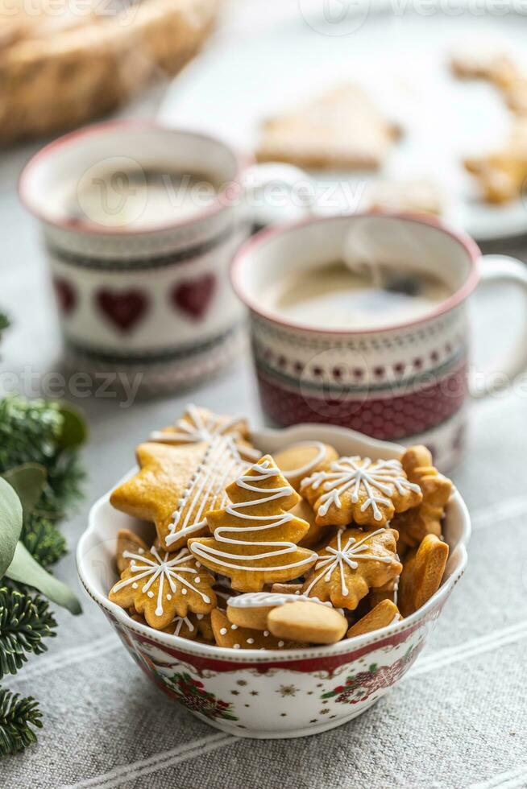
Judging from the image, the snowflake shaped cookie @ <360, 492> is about 0.04m long.
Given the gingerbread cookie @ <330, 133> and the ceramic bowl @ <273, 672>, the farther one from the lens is the gingerbread cookie.
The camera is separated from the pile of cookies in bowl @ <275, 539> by 0.48m.
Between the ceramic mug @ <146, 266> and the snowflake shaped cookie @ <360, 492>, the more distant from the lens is the ceramic mug.
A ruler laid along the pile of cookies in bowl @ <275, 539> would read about 0.10m.
